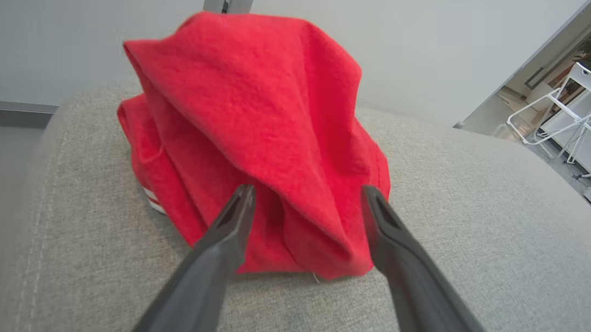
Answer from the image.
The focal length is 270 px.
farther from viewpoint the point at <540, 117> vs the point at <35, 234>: the point at <540, 117>
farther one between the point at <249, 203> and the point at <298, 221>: the point at <298, 221>
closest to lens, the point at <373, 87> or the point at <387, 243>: the point at <387, 243>
